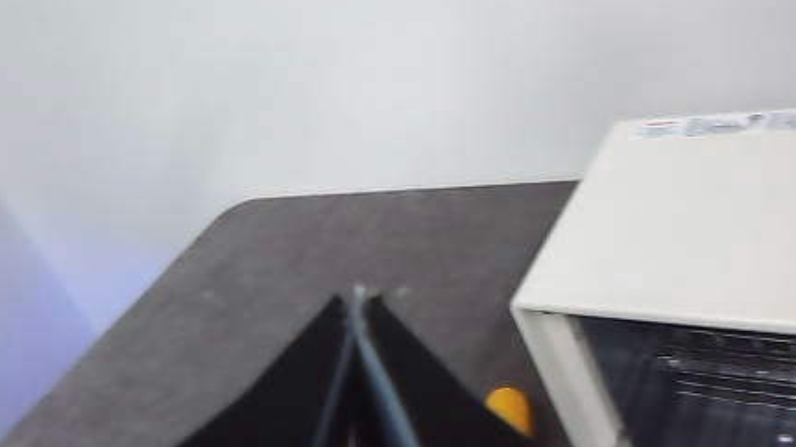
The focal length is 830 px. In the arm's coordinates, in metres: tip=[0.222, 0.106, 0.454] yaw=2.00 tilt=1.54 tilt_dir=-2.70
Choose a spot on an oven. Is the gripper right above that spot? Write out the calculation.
Oven: pixel (754, 248)
Spot straight below the gripper: below the image
Error right in the image ≈ 0.155 m
Error up in the image ≈ 0.292 m
Image right, in the arm's axes = (cos(yaw), sin(yaw)) = (cos(2.00), sin(2.00)) = (-0.416, 0.909)
Image up, in the arm's axes = (-sin(yaw), cos(yaw)) = (-0.909, -0.416)
Move = error right × image right + error up × image up = 0.155 × (-0.416, 0.909) + 0.292 × (-0.909, -0.416) = (-0.330, 0.019) m
Goal = tip + move = (0.222, 0.106) + (-0.330, 0.019) = (-0.108, 0.125) m
Distance to move = √((-0.330)² + 0.019²) = 0.331 m
Lined up (within 0.02 m)? 0.331 ≥ 0.02, so no
